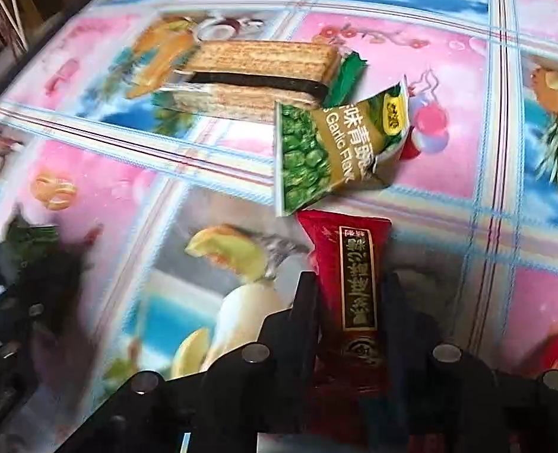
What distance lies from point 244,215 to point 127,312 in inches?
2.69

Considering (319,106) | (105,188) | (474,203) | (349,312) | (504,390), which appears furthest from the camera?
(105,188)

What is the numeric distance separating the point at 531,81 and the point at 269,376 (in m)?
0.20

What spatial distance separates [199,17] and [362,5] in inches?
5.06

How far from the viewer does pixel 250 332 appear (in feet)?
0.44

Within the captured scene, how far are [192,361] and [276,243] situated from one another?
5.9 centimetres

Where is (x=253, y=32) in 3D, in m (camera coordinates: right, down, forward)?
(-0.022, -0.130, 0.222)

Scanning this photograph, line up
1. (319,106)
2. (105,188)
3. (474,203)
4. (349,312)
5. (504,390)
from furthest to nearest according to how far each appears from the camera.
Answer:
1. (105,188)
2. (319,106)
3. (474,203)
4. (349,312)
5. (504,390)

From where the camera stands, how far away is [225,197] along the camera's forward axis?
0.532ft

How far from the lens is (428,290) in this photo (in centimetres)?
12.4

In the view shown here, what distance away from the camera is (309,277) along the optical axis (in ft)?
0.37

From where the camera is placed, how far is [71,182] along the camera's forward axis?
7.65 inches

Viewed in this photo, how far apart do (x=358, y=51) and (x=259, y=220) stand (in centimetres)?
11.9

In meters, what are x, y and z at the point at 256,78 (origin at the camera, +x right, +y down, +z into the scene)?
(-0.013, -0.071, 0.167)

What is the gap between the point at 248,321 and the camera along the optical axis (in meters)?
0.14

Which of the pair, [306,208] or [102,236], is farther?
[102,236]

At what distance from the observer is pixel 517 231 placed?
0.12 m

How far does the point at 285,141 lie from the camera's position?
5.81 inches

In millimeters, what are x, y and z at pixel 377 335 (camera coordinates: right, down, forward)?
(28, 32, 101)

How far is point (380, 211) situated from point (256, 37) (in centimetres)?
15.2

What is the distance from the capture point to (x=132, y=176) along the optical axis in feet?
0.60

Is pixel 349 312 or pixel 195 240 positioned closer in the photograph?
pixel 349 312

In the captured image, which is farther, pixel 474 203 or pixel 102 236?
pixel 102 236
